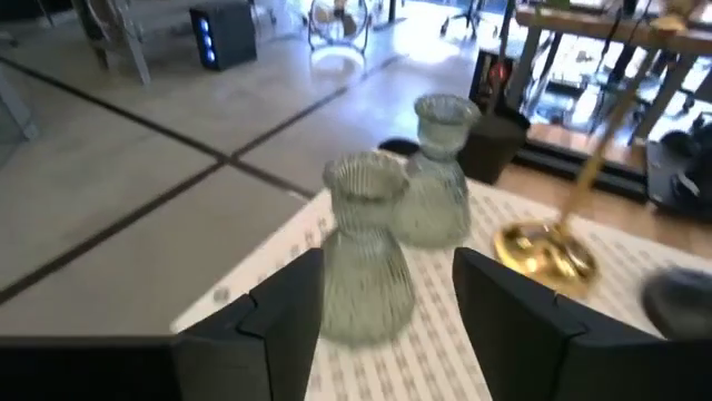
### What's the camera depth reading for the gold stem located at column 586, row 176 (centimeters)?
Close to 20.0 centimeters.

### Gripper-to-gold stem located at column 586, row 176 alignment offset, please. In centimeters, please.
11.8 centimeters right and 0.2 centimeters up.

